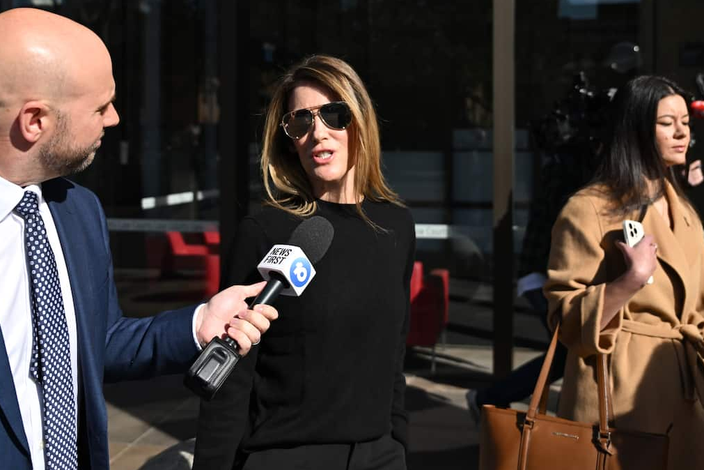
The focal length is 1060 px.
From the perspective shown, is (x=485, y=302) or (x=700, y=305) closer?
(x=700, y=305)

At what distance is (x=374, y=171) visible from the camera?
10.0 ft

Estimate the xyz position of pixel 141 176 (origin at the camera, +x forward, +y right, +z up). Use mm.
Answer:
(9350, -1868, 521)

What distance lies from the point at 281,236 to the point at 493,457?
45.7 inches

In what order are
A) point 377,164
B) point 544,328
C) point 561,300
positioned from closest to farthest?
point 377,164, point 561,300, point 544,328

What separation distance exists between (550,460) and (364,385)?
2.74 feet

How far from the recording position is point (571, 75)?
8.57 m

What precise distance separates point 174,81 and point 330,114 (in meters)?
6.47

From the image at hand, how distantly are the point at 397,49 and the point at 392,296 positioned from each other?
612cm

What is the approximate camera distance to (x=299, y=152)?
301cm

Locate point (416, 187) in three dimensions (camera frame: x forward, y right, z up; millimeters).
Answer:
(8904, 541, 393)

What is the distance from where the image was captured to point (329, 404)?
2728mm

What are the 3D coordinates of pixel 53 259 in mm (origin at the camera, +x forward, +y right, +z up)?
(2210, -626, -52)

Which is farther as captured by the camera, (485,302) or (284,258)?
(485,302)

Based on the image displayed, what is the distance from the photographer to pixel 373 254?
2905 mm

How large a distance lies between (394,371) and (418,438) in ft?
12.7

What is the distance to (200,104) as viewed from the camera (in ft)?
30.0

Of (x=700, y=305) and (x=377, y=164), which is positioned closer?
(x=377, y=164)

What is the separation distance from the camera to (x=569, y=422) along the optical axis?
3.34 meters

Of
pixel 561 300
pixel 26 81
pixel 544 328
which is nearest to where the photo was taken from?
pixel 26 81

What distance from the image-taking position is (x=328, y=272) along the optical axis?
9.18ft

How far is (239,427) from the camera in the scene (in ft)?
8.86

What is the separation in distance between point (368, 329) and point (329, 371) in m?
0.17
